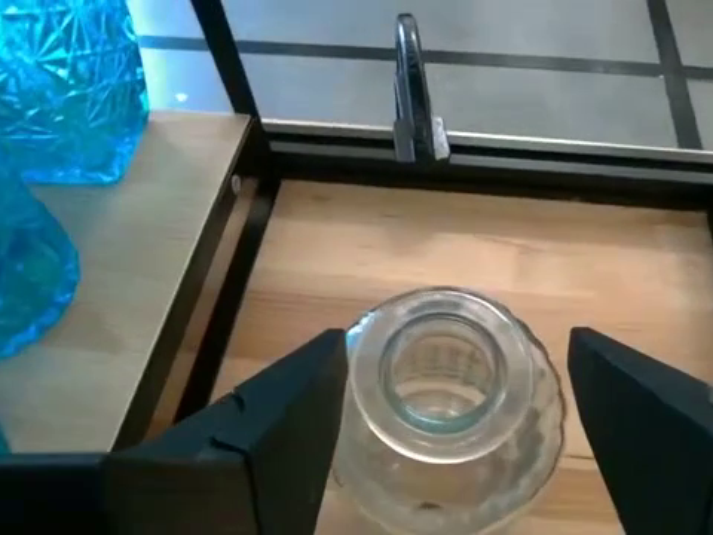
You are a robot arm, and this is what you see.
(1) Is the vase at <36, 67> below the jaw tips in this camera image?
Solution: no
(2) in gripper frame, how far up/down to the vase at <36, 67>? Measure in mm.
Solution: up 62 mm
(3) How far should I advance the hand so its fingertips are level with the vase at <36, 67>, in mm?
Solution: 67 mm
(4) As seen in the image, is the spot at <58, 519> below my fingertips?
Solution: yes
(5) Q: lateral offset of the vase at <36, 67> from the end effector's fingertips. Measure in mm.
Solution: left 130 mm
